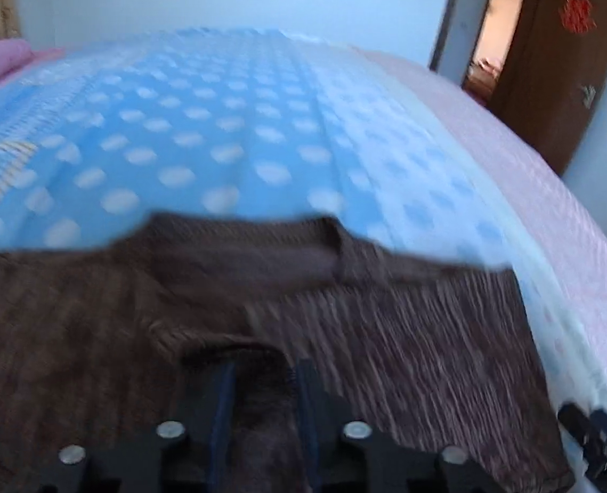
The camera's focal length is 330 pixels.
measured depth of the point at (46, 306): 14.4 cm.
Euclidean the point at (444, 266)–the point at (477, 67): 413.1 cm.
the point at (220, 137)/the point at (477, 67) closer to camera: The point at (220, 137).
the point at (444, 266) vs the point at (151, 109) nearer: The point at (444, 266).
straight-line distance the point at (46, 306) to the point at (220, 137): 23.7 cm.
